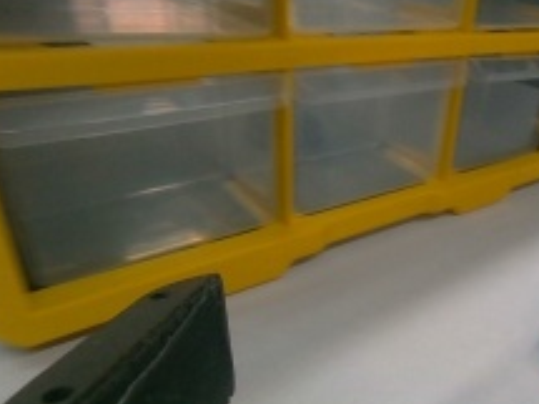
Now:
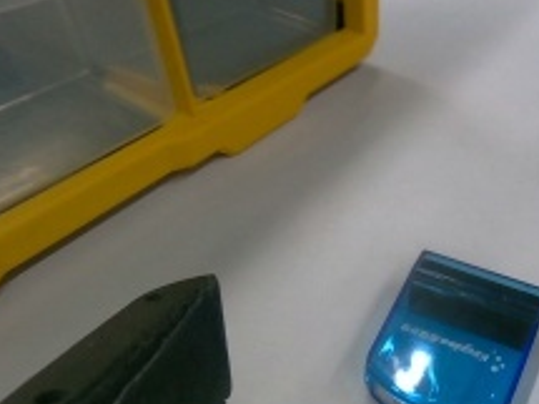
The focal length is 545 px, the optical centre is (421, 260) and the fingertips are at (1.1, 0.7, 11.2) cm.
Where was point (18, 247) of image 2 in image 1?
[338, 230]
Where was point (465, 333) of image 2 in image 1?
out of view
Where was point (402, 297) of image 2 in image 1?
out of view
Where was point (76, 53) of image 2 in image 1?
[375, 133]
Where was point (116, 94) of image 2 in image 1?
[394, 159]
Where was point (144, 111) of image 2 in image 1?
[412, 172]
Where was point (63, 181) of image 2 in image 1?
[367, 200]
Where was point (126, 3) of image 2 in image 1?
[429, 106]
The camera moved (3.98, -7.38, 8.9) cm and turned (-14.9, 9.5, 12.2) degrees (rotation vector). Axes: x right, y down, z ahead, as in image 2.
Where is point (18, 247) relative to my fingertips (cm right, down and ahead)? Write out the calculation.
Match in image 1: (338, 230)
Lens distortion: small
Corrected for the turn = (338, 230) rotated by (14.9, -9.5, -12.2) degrees = (215, 109)
Shift in x = 215 − 18 = 197 px
Pixels from centre = 215 − 421 = -206 px
Depth = (focal length × move right − pixels from centre × move ahead) / shift = (545 × 3.98 − (-206) × 8.9) / 197 = (2169.1 − (-1833.4)) / 197 = 4002.5 / 197 = 20.3 cm
Right of the camera ≈ -15.2 cm
Down from the camera ≈ -0.5 cm
From the fingertips = (right, down, depth) − fingertips = (-15.2, -0.5, 20.3) − (1.1, 0.7, 11.2) = (-16.3, -1.2, 9.1) cm
Between the fingers? no
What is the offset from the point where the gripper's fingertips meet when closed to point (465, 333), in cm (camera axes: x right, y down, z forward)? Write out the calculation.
Match in image 1: out of view, so can't triangulate
Depth ≈ 17.9 cm
Right of the camera = (x − centre x) × depth / focal length = (465 − 421) × 17.9 / 545 = 1.4 cm
Down from the camera = (y − centre y) × depth / focal length = (333 − 260) × 17.9 / 545 = 2.4 cm
From the fingertips = (right, down, depth) − fingertips = (1.4, 2.4, 17.9) − (1.1, 0.7, 11.2) = (0.3, 1.7, 6.7) cm
Between the fingers? no
